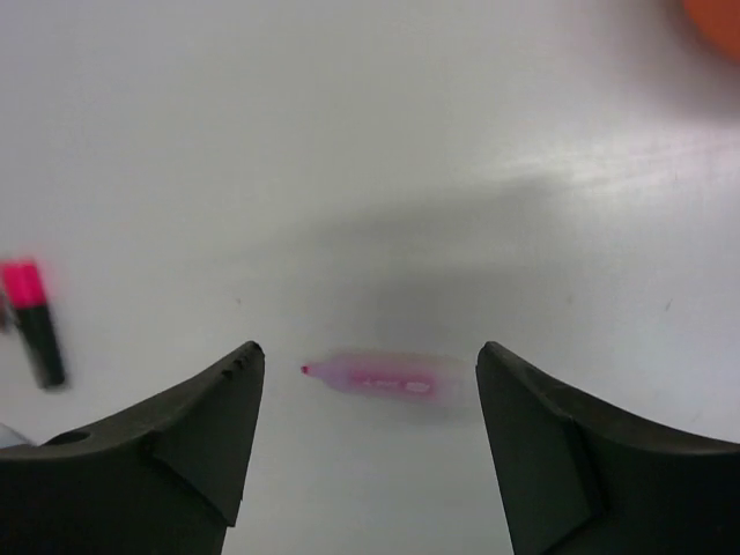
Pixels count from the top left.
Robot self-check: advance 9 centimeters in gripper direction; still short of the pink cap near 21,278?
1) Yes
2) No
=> 1
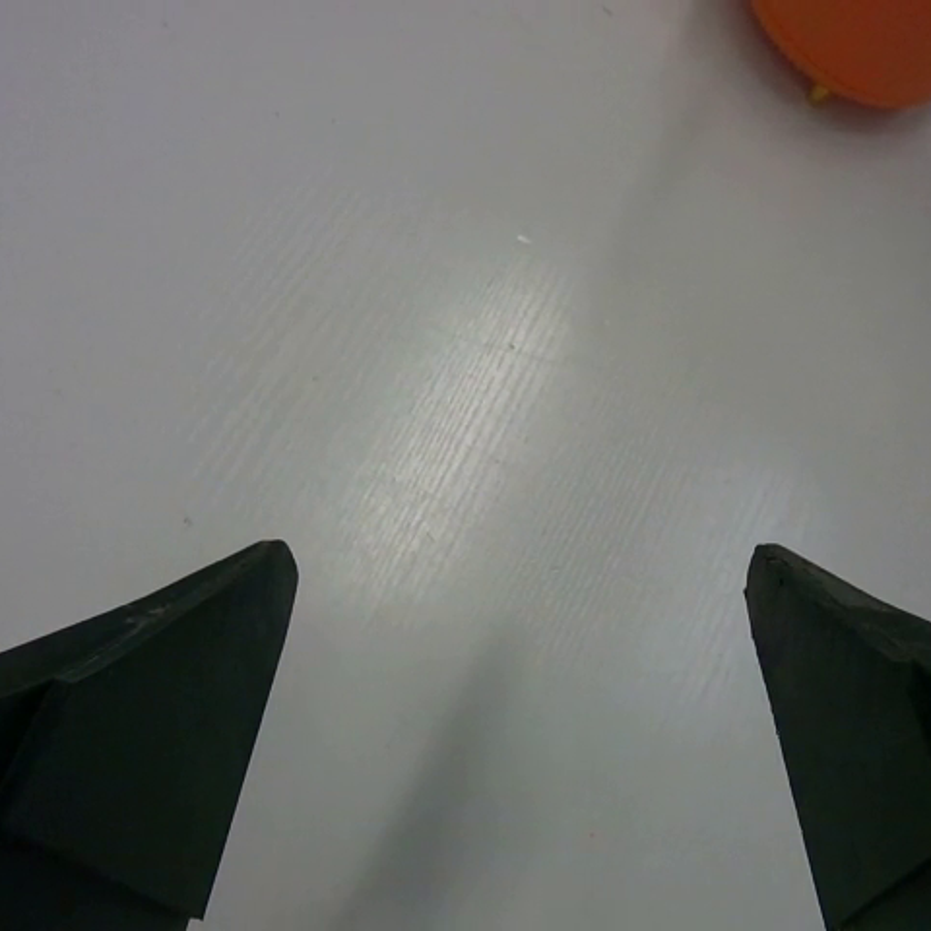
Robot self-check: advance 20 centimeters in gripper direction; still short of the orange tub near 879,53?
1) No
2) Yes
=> 2
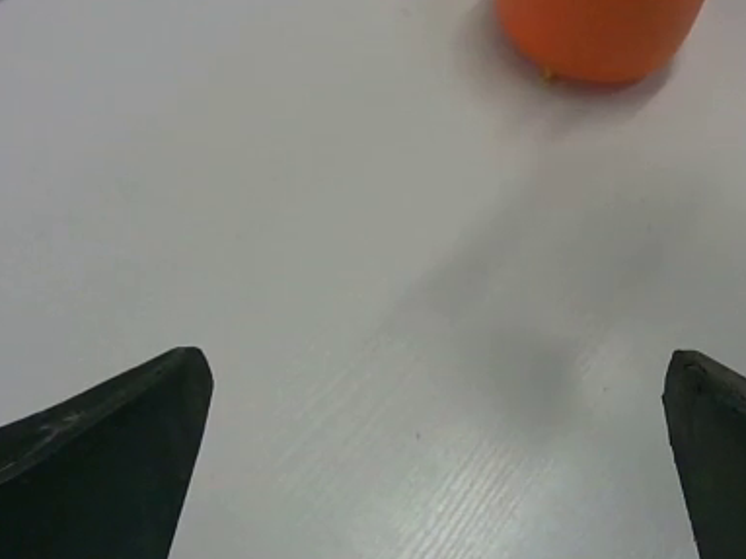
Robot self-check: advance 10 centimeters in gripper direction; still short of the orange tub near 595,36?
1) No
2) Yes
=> 2
